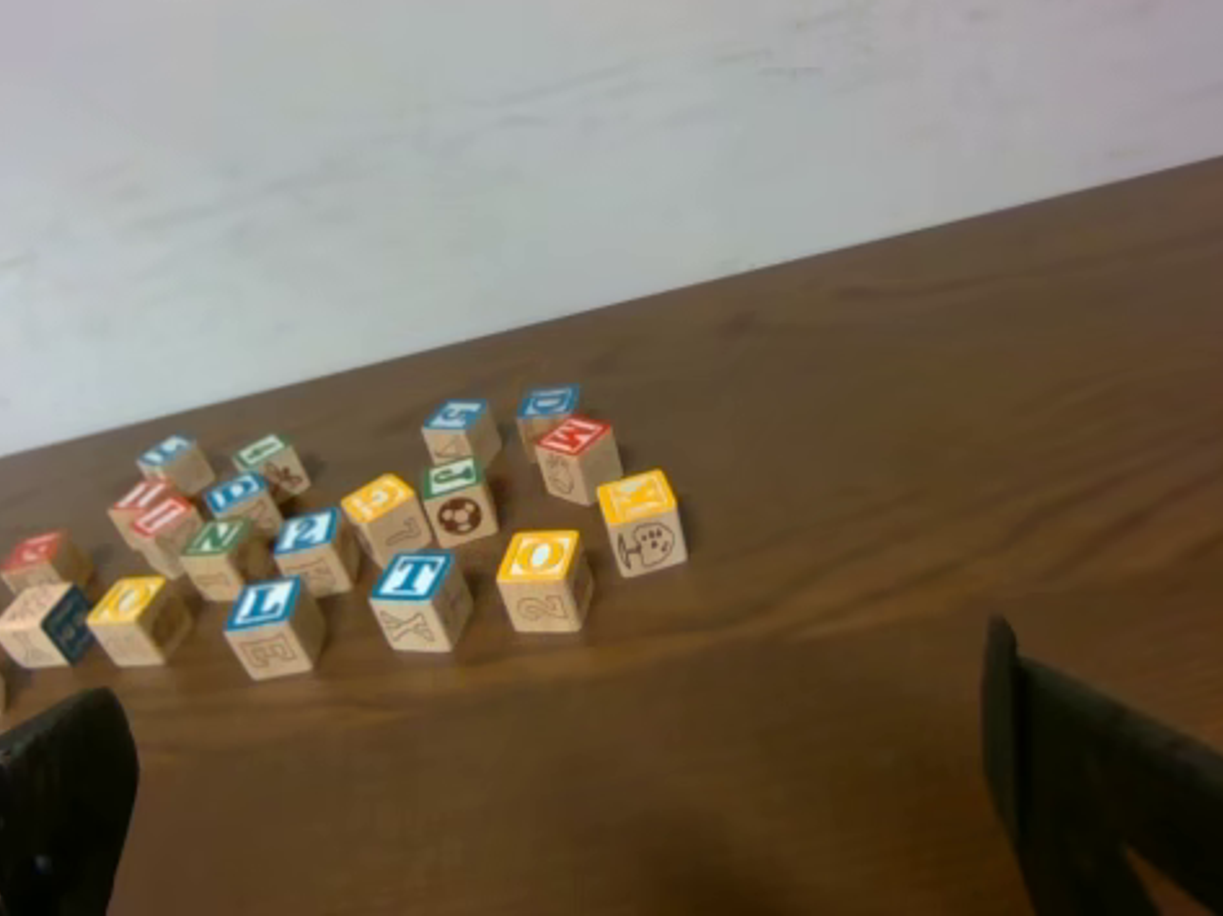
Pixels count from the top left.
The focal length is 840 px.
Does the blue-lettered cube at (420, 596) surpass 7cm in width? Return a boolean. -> false
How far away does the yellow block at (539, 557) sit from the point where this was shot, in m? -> 0.34
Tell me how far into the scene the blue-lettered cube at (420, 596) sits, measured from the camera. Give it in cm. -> 34
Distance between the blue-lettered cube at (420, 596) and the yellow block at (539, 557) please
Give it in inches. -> 2
